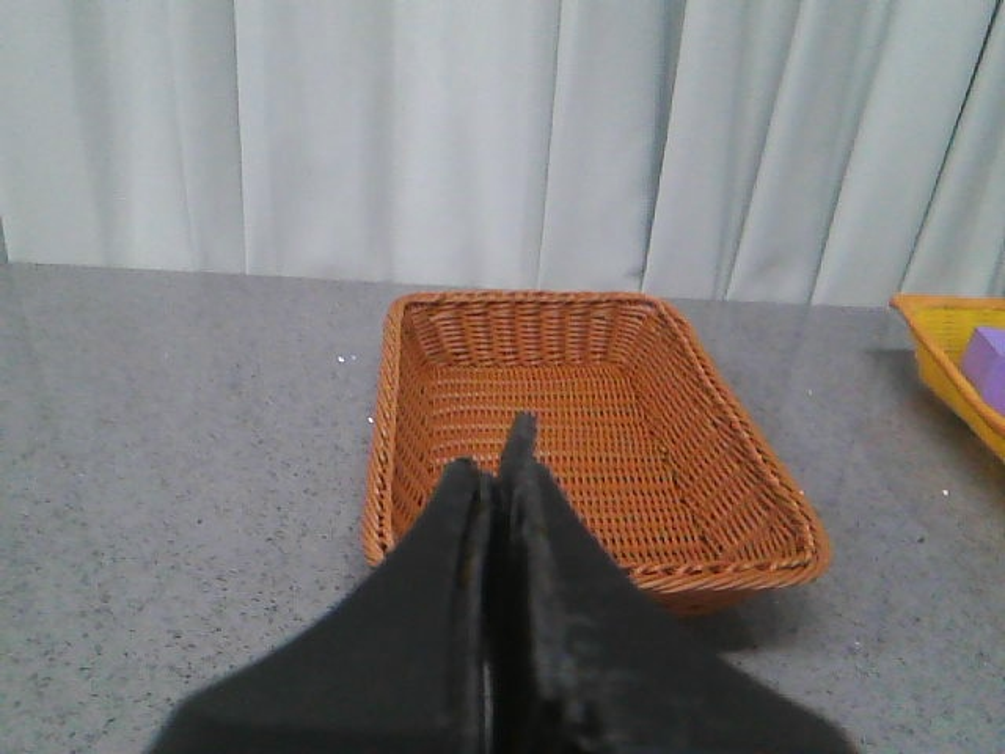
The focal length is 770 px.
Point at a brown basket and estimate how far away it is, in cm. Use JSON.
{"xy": [657, 456], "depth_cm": 55.6}
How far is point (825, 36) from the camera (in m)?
0.73
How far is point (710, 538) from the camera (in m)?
0.48
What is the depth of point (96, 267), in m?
0.83
